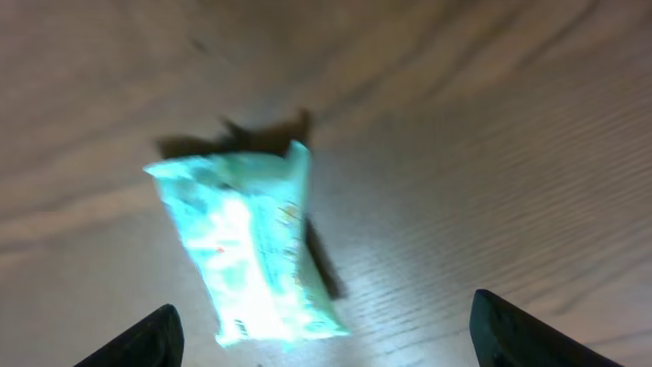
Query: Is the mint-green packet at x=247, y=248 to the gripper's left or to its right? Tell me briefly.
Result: To grasp the mint-green packet at x=247, y=248, the jaws have to slide left.
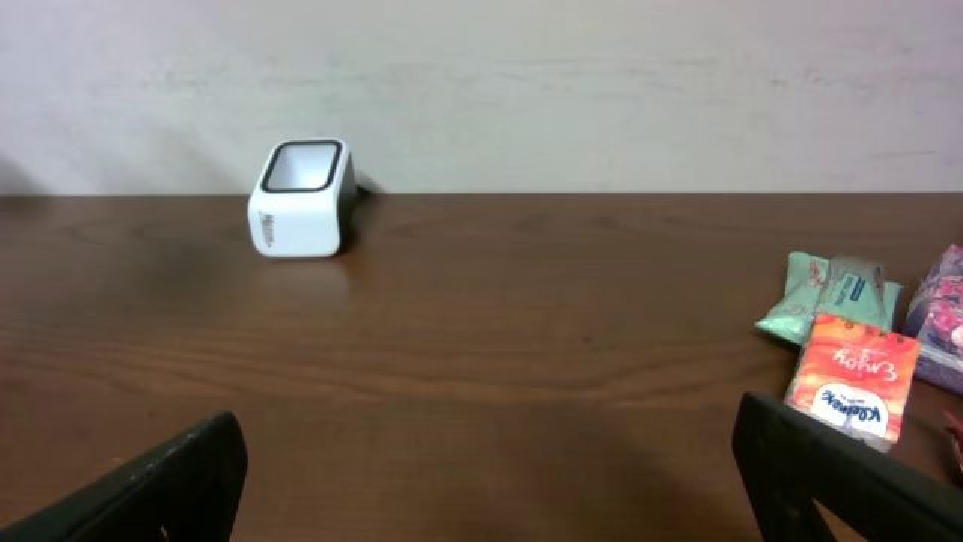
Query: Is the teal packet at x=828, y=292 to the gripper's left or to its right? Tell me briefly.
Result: To grasp the teal packet at x=828, y=292, the jaws have to slide right.
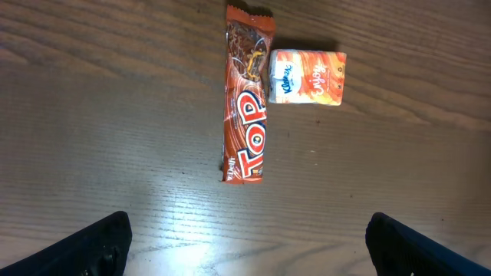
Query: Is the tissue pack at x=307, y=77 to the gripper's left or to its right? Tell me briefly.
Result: To grasp the tissue pack at x=307, y=77, the jaws have to slide right.
